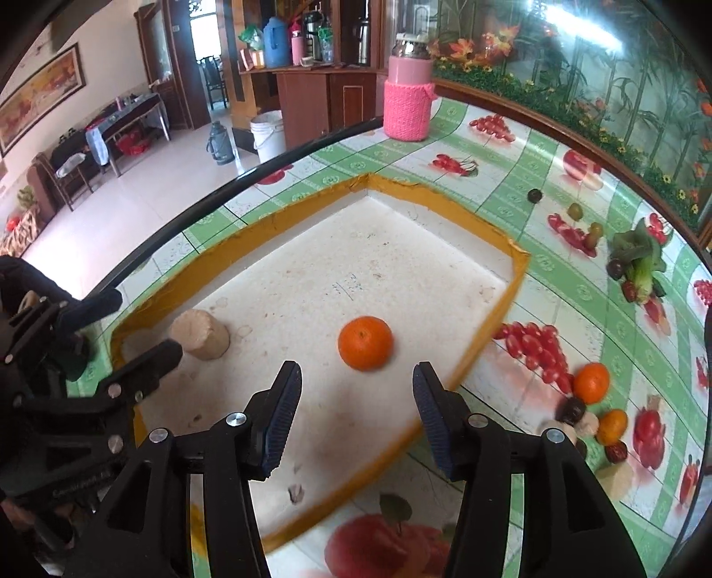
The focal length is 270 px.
**Question:** Distance from camera: which is greater, the point at [345, 92] or the point at [517, 91]?
[a] the point at [517, 91]
[b] the point at [345, 92]
**Answer:** b

**Question:** Give me the range from the camera to the point at [502, 146].
[a] 39 centimeters
[b] 24 centimeters
[c] 15 centimeters
**Answer:** a

**Question:** How far does the camera sit from the point at [355, 276]?
[a] 22 centimeters
[b] 37 centimeters
**Answer:** a

**Question:** Taking the point at [217, 403] as the closer one, how much farther is the point at [203, 156]?
[a] 183 centimeters
[b] 56 centimeters
[c] 124 centimeters
[d] 84 centimeters
**Answer:** a

**Question:** If you stretched a string from the point at [217, 403] straight to the point at [345, 92], how long would it be?
[a] 144 centimeters
[b] 211 centimeters
**Answer:** a

**Question:** What's the distance to the point at [200, 507] from the camera position?
[a] 12 centimeters
[b] 30 centimeters
[c] 19 centimeters
[d] 7 centimeters
**Answer:** a

**Question:** What's the as-the-crow-flies distance from the point at [200, 507] to the point at [517, 91]?
[a] 140 centimeters
[b] 68 centimeters
**Answer:** a

